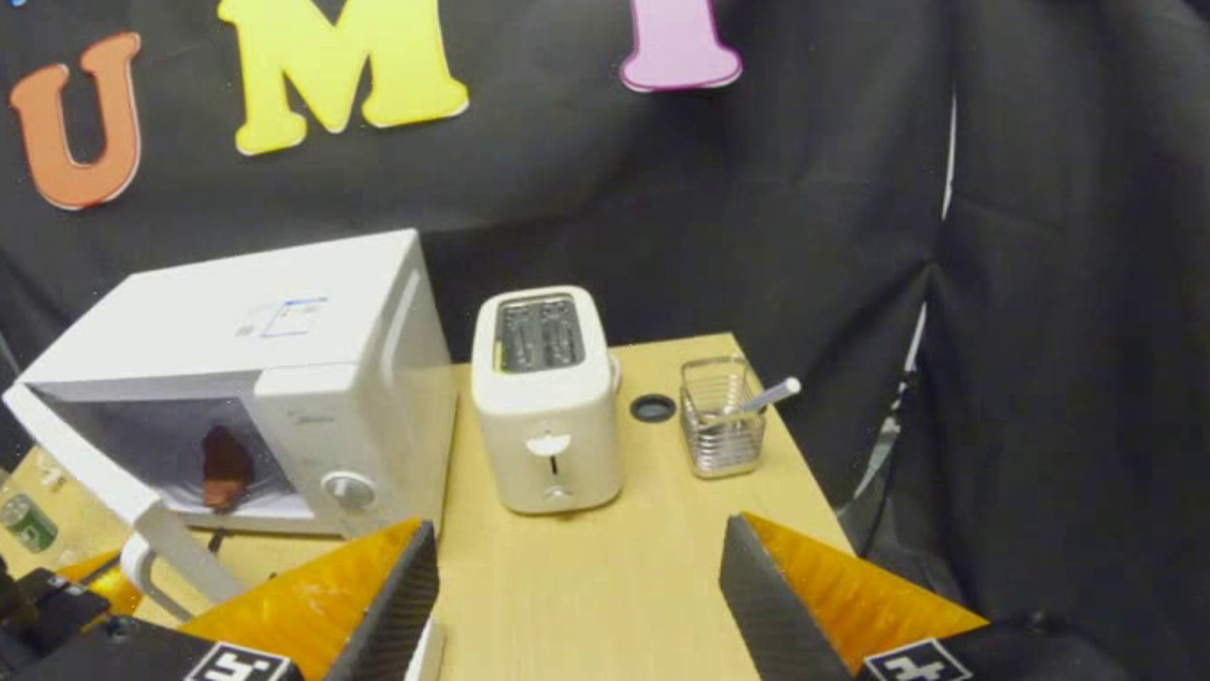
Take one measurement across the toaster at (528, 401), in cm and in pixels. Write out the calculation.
True size ≈ 12.7 cm
Edges: (472, 403), (615, 398)
Size in the image = √((615 − 472)² + (403 − 398)²) = 143 px
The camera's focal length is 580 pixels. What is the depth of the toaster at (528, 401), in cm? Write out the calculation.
Distance from the camera = focal length × true size / size in the image = 580 × 12.7 / 143 = 51.5 cm
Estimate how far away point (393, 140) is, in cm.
78.5
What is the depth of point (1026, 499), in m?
0.699
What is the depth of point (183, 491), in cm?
52.8
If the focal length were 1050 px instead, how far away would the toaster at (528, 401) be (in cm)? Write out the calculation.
Distance from the camera = focal length × true size / size in the image = 1050 × 12.7 / 143 = 93.3 cm
